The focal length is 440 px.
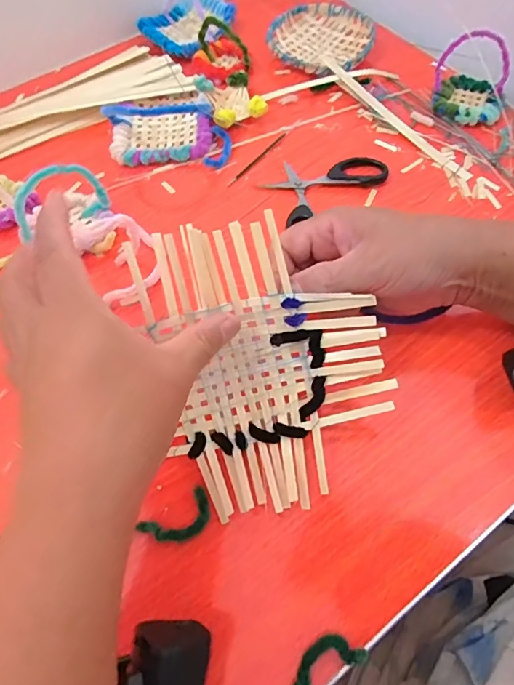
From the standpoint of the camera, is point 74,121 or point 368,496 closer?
point 368,496

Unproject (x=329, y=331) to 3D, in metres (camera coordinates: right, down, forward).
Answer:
(0.044, -0.006, 0.257)

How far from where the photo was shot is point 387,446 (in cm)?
28.0

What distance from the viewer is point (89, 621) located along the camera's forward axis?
0.511 ft

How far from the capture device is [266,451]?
0.878ft

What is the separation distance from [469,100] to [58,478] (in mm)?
462

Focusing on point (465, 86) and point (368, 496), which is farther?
point (465, 86)

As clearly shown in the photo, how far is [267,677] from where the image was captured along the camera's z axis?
231 mm

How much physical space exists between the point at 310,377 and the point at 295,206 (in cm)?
17.2

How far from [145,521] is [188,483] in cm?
3.2

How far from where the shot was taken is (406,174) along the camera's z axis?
384 mm

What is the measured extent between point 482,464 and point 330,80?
1.238ft

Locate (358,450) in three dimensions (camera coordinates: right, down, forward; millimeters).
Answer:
(67, 69, 279)

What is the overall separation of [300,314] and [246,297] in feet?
0.109

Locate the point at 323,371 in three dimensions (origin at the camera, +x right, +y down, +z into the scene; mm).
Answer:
(41, 17, 261)

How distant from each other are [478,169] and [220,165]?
0.232 metres

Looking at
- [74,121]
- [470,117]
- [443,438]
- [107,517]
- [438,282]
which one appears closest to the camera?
[107,517]

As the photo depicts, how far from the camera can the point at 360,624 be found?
9.30 inches

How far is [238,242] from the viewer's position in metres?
0.248

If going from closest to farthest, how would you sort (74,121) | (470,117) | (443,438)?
(443,438) < (470,117) < (74,121)

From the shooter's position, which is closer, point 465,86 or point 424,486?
point 424,486

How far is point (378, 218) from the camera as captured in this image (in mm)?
245

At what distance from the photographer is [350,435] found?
283mm
